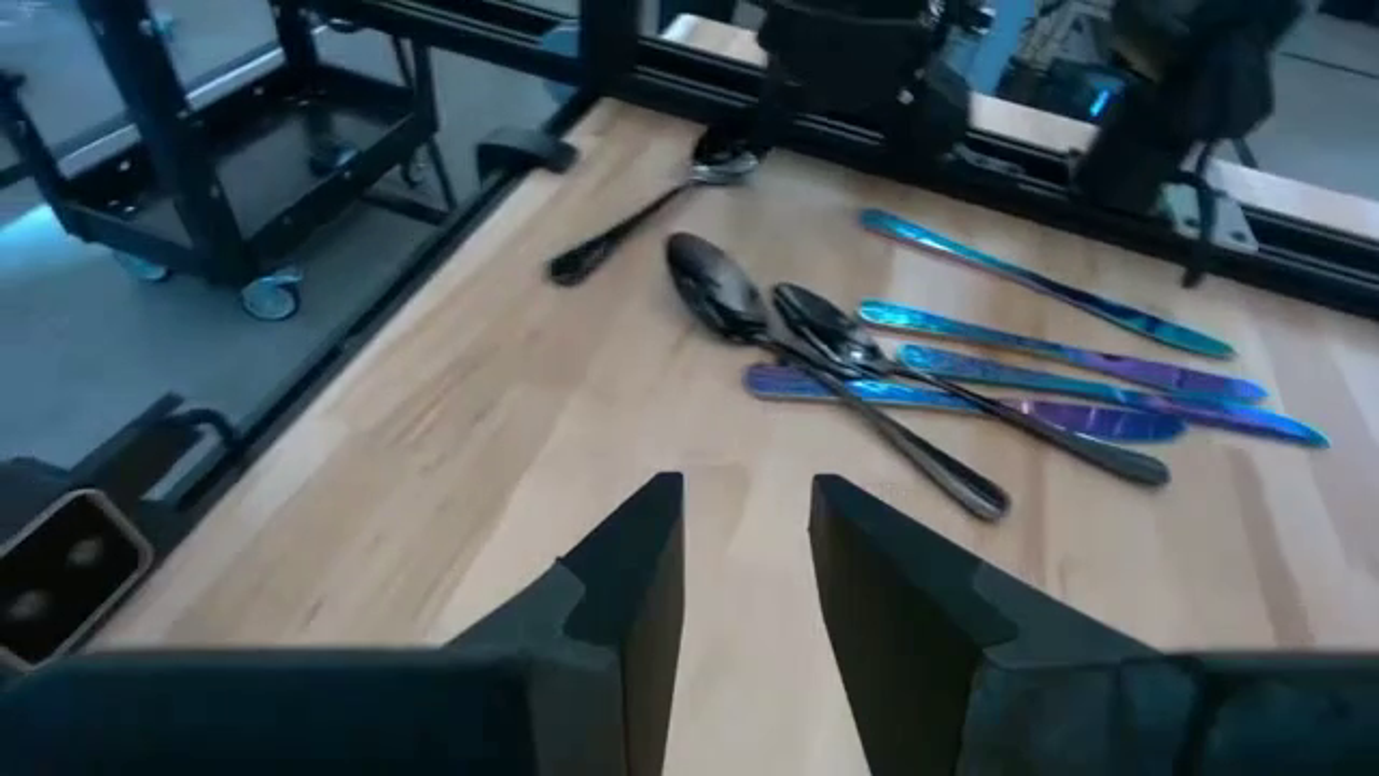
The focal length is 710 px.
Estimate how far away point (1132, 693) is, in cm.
4.2
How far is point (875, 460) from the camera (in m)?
0.312
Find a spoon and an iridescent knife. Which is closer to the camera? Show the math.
Spoon: at (716, 289), depth ~ 35.0 cm
Iridescent knife: at (888, 225), depth ~ 43.2 cm
Comparison: 35.0 < 43.2
Answer: spoon
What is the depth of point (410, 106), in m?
1.921
